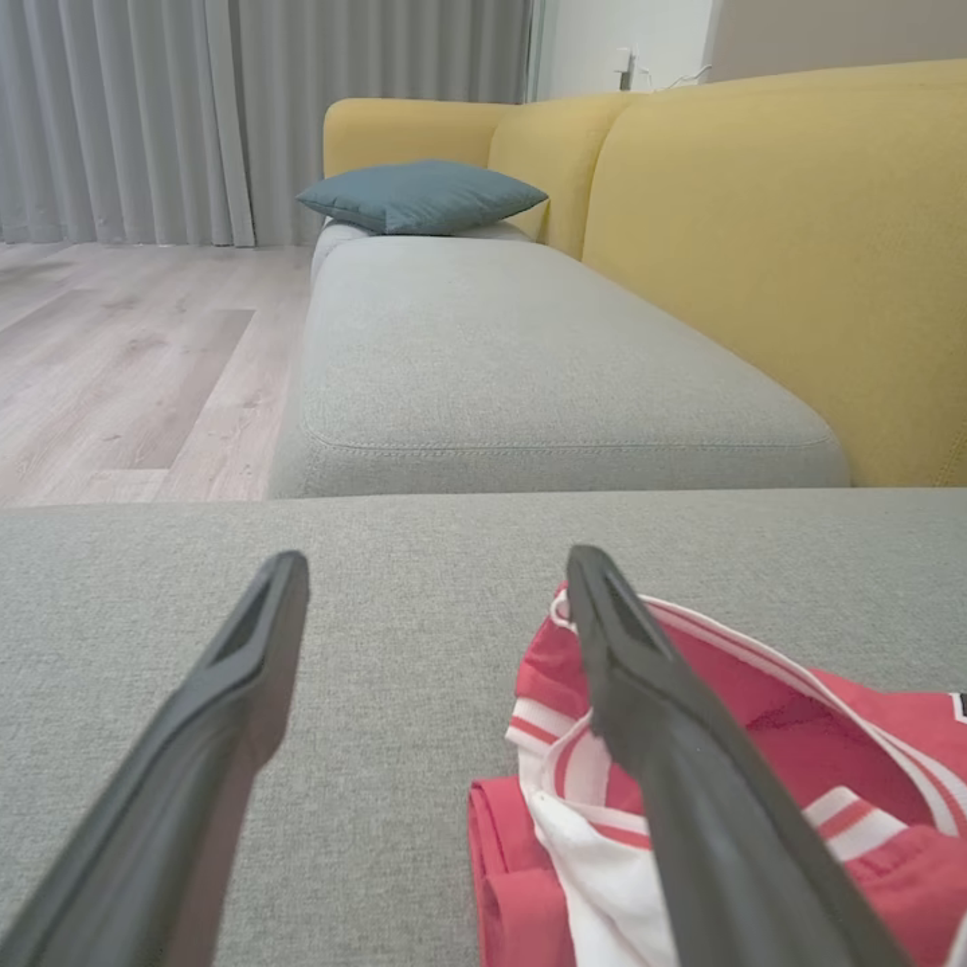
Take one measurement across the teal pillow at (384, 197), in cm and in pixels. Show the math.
Actual size ≈ 65.4 cm
Edge pixels: (298, 197), (545, 197)
Size in pixels = 545 − 298 = 247 px
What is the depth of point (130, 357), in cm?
177.9
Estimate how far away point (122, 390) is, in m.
1.578
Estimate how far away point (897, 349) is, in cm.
62.5
